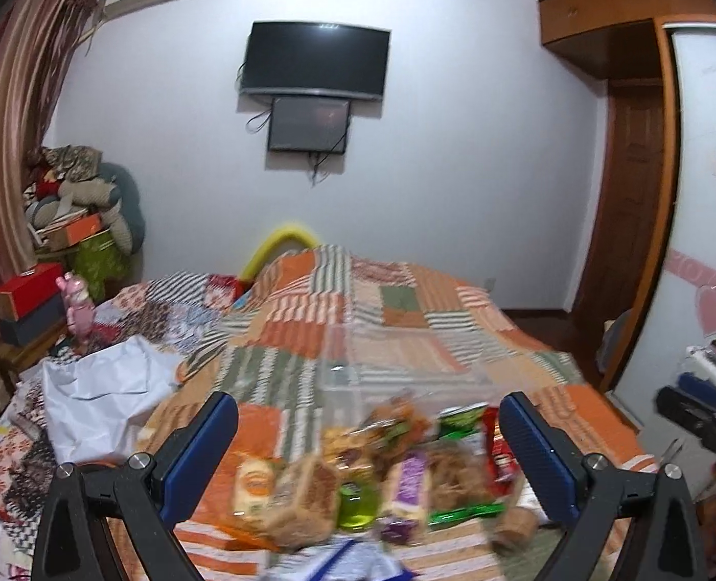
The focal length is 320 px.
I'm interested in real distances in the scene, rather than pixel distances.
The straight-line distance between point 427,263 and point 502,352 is 1318 mm.
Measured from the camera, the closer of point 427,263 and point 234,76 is point 234,76.
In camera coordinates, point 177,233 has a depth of 1524 mm.
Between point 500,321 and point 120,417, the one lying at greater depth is point 500,321.
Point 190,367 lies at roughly 507 mm from the camera.
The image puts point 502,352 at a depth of 574 mm.
